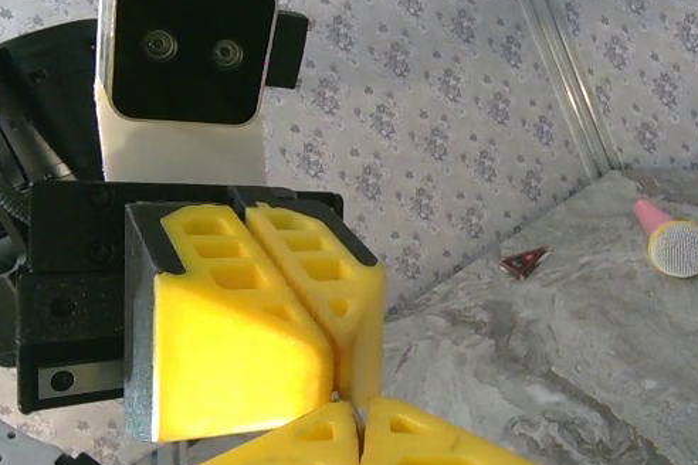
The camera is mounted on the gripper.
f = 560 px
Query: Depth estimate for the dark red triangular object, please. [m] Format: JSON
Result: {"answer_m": 0.661}
